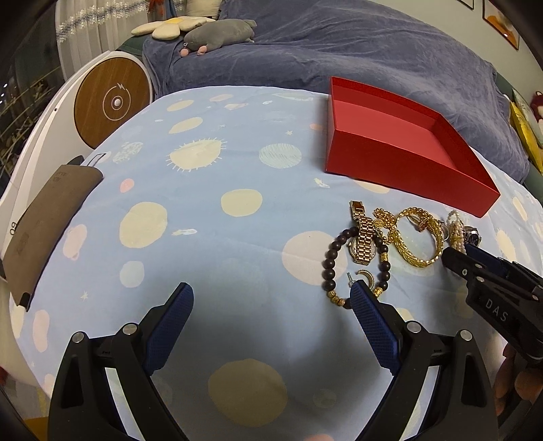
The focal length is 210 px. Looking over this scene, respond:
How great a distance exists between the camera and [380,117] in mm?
303

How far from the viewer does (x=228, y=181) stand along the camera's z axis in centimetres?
19.3

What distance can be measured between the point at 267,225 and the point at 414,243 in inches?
5.21

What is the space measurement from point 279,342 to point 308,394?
1.52 inches

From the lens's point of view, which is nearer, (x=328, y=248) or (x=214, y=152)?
(x=328, y=248)

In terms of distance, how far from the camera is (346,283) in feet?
0.45

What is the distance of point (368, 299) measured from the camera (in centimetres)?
9.0

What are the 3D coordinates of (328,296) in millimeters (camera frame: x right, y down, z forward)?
(37, 46, 131)

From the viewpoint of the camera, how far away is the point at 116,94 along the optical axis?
1.871ft

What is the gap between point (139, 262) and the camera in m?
0.14

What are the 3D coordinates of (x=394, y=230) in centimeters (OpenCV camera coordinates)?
(10.7, 0.2, 16.3)

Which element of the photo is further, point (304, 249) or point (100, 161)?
point (100, 161)

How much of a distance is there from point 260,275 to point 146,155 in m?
0.21

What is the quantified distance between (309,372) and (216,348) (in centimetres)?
5.8

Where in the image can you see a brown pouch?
(44, 224)

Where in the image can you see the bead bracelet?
(334,268)

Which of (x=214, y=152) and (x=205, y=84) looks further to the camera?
(x=205, y=84)

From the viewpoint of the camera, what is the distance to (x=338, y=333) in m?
0.12

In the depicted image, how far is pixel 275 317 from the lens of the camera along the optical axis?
0.12 meters
